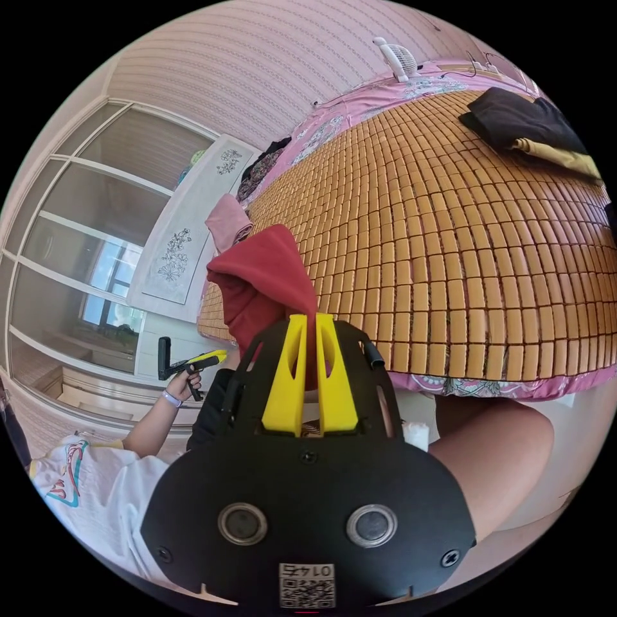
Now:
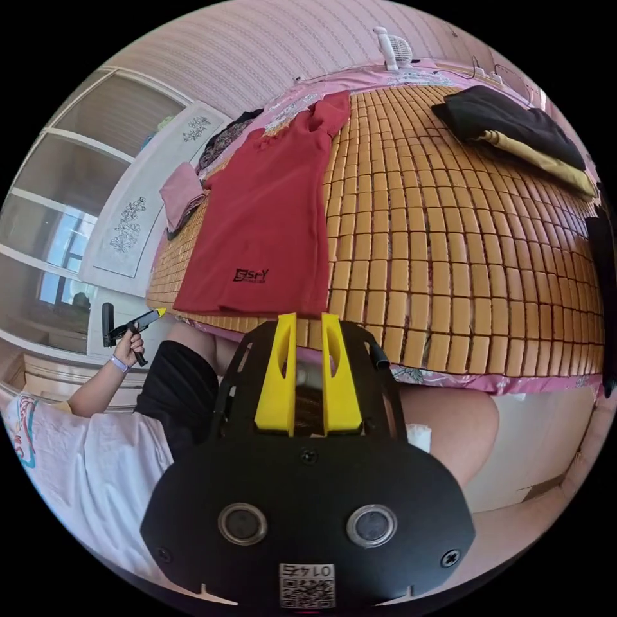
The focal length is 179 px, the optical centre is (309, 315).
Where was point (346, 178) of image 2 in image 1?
[405, 201]
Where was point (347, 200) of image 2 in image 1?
[409, 222]
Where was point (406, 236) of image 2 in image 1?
[474, 255]
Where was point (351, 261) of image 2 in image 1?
[427, 283]
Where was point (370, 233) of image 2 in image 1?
[440, 254]
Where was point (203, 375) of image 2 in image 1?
hidden
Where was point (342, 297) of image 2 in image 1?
[423, 319]
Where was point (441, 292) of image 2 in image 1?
[511, 307]
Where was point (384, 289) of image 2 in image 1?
[462, 308]
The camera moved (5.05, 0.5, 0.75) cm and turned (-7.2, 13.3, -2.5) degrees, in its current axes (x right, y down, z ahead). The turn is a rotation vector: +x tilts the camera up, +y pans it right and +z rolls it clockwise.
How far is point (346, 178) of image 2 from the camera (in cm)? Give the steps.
In image 1: (405, 201)
Lens distortion: too large to triangulate
Depth ≈ 23.8 cm
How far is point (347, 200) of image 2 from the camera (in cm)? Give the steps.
In image 1: (409, 222)
Lens distortion: too large to triangulate
Depth ≈ 23.0 cm
